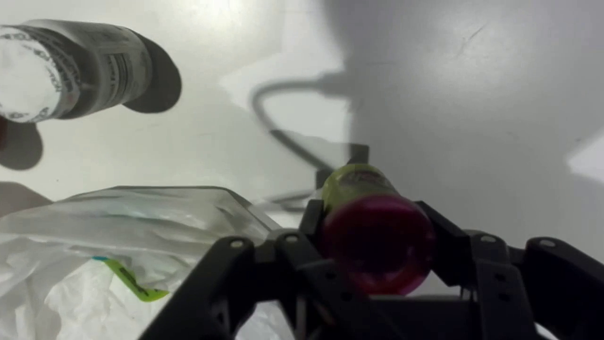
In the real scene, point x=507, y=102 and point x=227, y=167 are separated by 19 centimeters, point to point.
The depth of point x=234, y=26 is 21 centimeters.
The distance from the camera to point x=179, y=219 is 22 centimeters.
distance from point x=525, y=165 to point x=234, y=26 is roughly 21 centimeters
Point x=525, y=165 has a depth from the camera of 24 centimeters.
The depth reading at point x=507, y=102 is 22 centimeters.
